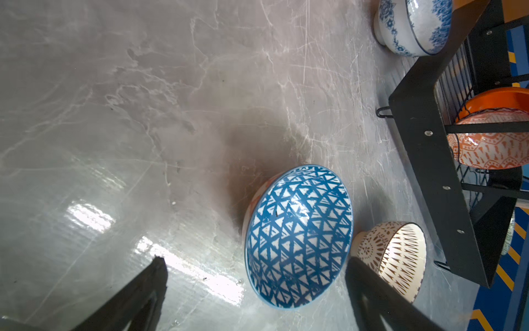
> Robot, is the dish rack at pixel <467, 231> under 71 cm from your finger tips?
Yes
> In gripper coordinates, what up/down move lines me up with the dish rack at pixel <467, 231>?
Down 13.7 cm
